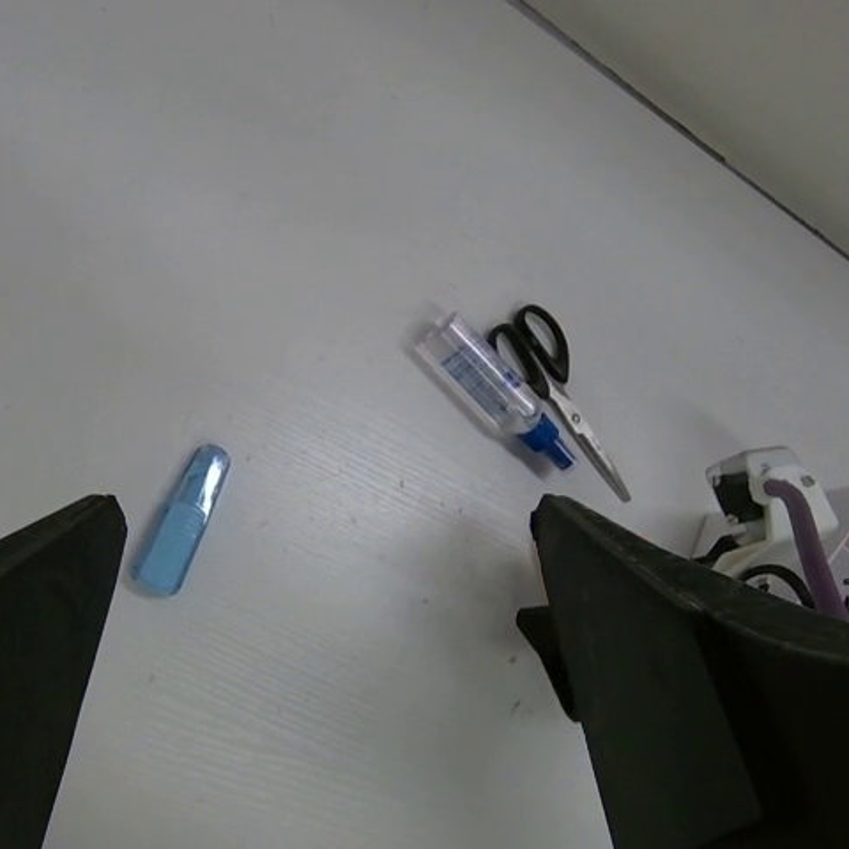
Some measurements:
Tell me the distance from the viewpoint to the light blue marker near (181,519). Roughly is fine.
About 14 inches from the camera.
Tell me the distance from the viewpoint to the black-handled scissors near (559,381). Roughly is fine.
About 19 inches from the camera.
Tell me the distance from the viewpoint to the blue-capped tube near (492,390). Roughly is fine.
About 18 inches from the camera.
